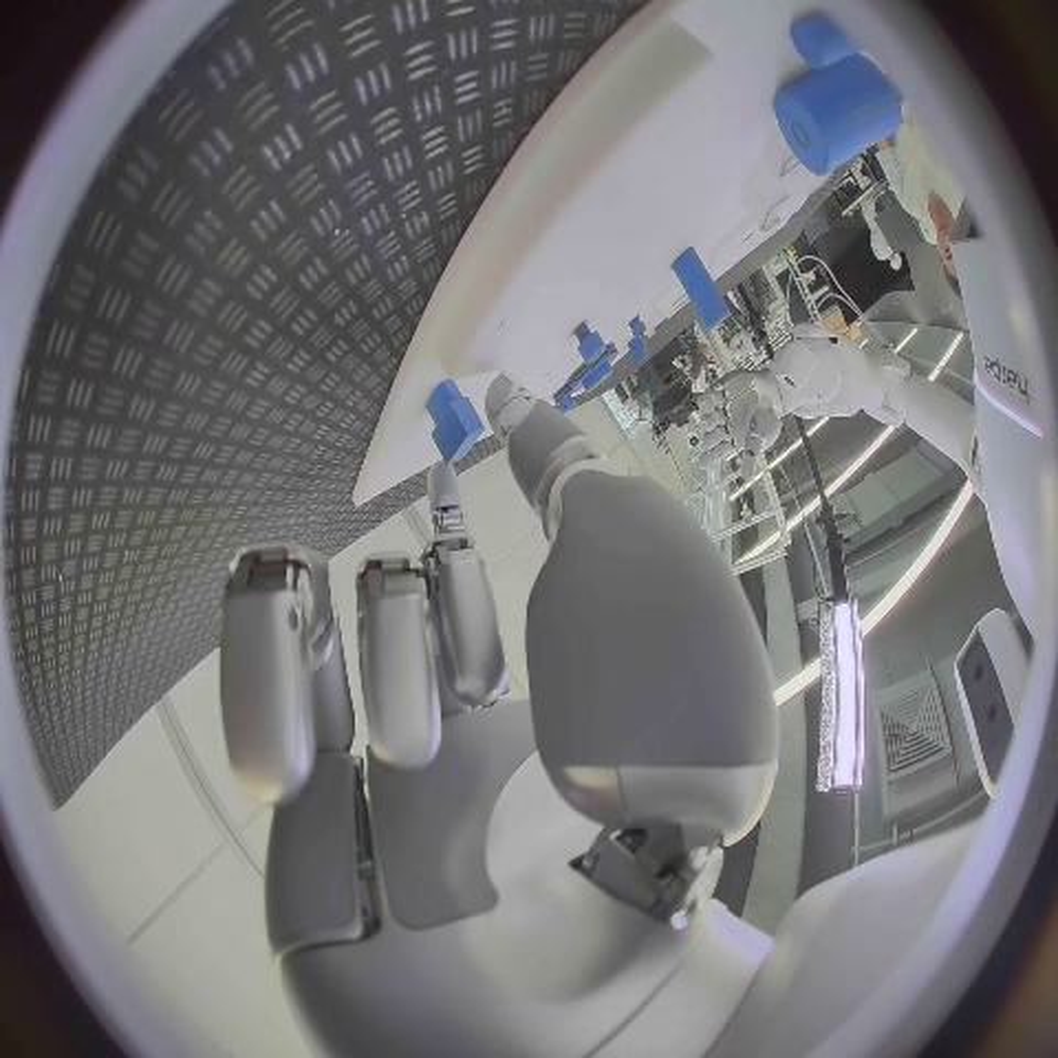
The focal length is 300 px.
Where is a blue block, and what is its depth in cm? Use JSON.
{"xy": [457, 428], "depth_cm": 12.7}
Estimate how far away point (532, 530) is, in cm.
142.5
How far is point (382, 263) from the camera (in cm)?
6.2
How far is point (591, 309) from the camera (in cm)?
13.1
